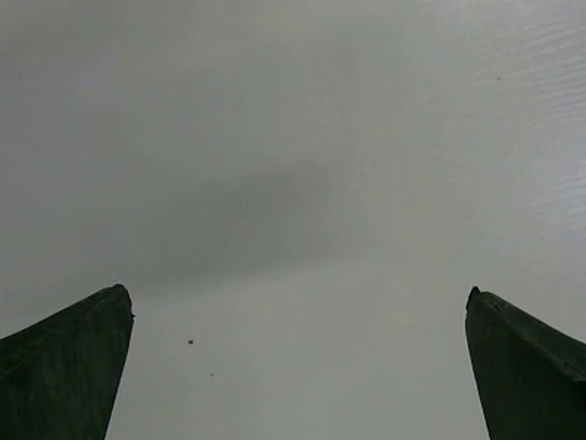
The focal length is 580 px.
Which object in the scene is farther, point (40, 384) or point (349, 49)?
point (349, 49)

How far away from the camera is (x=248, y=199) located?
0.263 meters

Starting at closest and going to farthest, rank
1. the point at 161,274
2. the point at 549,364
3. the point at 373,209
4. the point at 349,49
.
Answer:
1. the point at 549,364
2. the point at 349,49
3. the point at 373,209
4. the point at 161,274

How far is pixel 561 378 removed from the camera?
88 millimetres

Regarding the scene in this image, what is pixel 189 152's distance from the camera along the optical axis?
256 mm

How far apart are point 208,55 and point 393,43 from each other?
2.96 inches

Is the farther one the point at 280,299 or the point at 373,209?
the point at 280,299

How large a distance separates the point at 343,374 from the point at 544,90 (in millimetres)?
171

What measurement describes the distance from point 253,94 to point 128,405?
19.1 cm

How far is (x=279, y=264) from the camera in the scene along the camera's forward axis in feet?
0.908

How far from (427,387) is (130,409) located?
0.541 feet

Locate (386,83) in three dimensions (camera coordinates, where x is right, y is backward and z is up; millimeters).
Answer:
(39, -236, 56)

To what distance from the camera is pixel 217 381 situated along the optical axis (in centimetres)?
31.2

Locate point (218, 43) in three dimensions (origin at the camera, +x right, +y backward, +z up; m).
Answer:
(-0.030, -0.235, 0.071)

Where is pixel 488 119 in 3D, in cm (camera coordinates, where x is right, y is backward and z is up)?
(8.2, -23.9, 4.2)

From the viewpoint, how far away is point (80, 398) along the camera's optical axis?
12.0cm

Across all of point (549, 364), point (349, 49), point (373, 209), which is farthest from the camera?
point (373, 209)

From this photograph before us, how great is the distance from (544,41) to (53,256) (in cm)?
24.1

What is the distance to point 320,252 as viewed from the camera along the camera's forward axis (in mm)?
272

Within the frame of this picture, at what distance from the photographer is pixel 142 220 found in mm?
273

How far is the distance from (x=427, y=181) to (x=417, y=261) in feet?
0.132

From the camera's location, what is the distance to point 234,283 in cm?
28.3

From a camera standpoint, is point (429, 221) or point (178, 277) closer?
point (429, 221)
